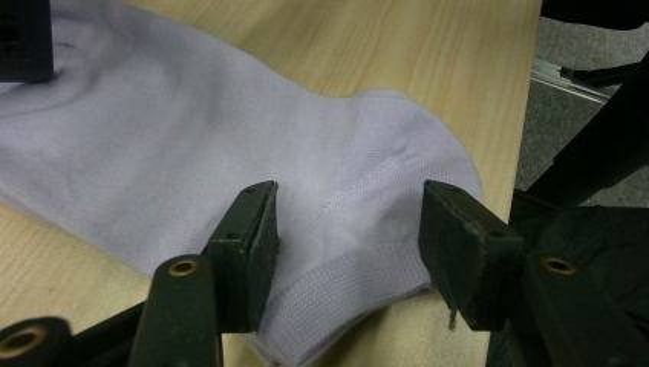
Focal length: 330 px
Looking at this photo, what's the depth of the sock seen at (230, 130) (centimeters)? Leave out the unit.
10.3
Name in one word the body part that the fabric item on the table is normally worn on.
Foot
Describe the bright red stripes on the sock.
It has no red stripes; it's plain pale lavender-grey.
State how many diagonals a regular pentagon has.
A regular pentagon has five diagonals.
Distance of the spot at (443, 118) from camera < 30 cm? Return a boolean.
true
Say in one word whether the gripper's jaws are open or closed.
Open
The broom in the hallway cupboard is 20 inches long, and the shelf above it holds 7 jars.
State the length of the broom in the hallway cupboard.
20 inches
